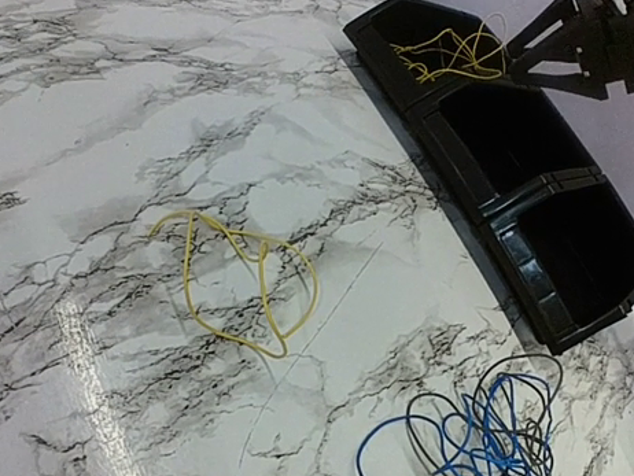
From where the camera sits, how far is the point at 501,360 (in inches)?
12.71

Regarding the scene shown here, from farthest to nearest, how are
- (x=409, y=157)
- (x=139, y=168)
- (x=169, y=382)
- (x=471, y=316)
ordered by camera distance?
(x=409, y=157) > (x=471, y=316) > (x=139, y=168) > (x=169, y=382)

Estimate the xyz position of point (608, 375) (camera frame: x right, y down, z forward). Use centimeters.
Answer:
(28.2, 12.9, 37.2)

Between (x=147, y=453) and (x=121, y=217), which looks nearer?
(x=147, y=453)

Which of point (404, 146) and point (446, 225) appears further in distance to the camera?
point (404, 146)

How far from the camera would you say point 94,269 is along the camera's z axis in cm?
23.6

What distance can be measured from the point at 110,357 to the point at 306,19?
40.0 cm

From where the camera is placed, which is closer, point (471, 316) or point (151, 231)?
point (151, 231)

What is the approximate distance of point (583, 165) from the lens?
42.1 centimetres

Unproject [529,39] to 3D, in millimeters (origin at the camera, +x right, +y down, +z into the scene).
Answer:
(179, -178, 351)

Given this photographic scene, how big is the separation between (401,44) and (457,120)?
112 millimetres

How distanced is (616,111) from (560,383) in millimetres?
373

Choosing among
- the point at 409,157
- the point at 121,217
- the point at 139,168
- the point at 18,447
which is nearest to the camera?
the point at 18,447

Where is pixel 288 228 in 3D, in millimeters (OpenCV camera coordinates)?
(-18, -6, 306)

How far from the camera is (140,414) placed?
0.206 metres

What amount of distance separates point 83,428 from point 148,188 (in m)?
0.149

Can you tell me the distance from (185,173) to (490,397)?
0.845 ft

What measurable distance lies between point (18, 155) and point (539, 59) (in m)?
0.368

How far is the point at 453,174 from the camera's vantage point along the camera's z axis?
368 mm

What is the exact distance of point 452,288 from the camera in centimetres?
34.0

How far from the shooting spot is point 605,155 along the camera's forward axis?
0.515 meters

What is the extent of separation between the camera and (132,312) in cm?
23.3

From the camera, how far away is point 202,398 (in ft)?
0.733
